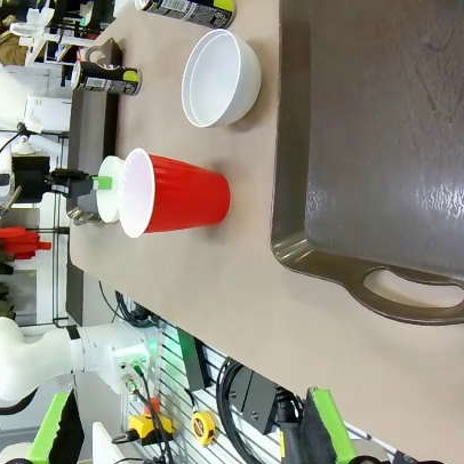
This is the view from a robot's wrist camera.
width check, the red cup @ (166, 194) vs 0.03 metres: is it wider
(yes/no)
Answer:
yes
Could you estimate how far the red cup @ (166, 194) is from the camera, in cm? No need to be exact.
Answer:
Close to 41 centimetres.
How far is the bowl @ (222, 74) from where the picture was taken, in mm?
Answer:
455 millimetres or so.
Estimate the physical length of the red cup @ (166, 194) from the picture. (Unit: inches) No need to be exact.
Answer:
About 5 inches.
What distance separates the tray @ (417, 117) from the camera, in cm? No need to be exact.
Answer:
Depth: 25 centimetres.
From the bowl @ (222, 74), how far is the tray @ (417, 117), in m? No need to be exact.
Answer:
My estimate is 0.27 metres.
